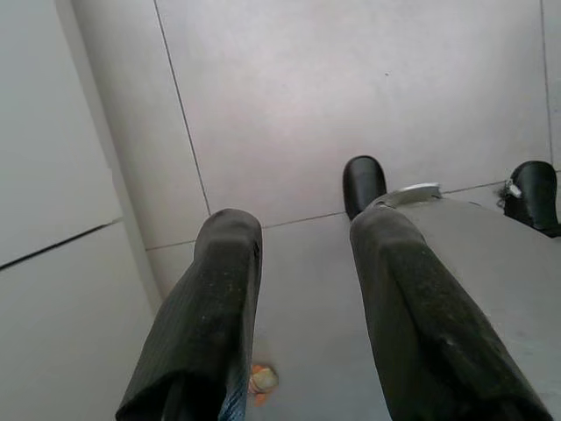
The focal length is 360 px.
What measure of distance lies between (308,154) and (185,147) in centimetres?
22.0

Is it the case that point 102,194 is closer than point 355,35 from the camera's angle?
Yes

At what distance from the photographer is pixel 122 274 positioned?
497 millimetres

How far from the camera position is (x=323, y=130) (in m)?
0.607

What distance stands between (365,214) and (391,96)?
54.7cm

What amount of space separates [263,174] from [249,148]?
0.170 feet

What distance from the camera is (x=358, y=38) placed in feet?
1.899

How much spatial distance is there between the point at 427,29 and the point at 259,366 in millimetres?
666

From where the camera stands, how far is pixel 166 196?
0.656 m

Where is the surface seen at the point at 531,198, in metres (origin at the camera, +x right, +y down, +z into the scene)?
(0.399, -0.018, 0.571)

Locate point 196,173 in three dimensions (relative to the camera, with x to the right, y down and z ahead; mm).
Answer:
(-156, -66, 644)

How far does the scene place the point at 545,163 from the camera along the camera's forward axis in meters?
0.578

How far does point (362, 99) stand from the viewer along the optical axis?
0.593 meters

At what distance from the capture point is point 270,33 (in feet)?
1.938

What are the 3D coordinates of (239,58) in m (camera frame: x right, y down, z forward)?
(-0.074, -0.255, 0.602)

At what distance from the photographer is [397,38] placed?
1.883 ft

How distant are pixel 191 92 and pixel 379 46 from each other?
325 millimetres

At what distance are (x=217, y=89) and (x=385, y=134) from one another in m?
0.295

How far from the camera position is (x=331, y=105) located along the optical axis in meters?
0.599

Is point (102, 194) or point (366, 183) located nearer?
point (102, 194)
